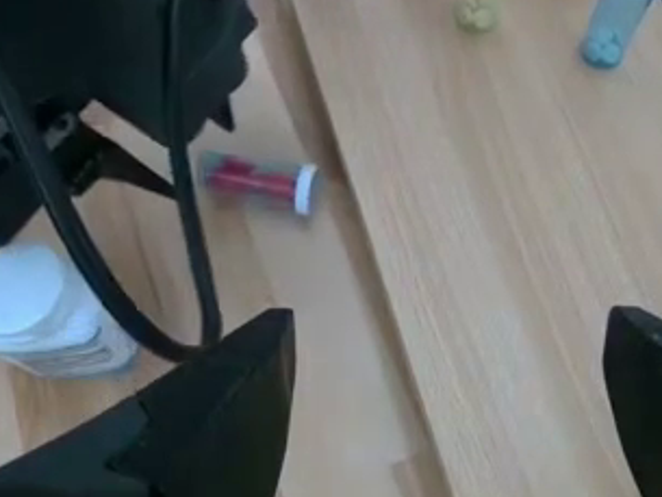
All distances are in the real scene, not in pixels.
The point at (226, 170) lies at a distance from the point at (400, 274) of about 0.12 m.
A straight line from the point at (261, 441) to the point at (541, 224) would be 0.26 m long.
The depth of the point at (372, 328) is 0.36 m.
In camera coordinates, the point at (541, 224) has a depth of 0.32 m.
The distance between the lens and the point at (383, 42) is 0.37 m.
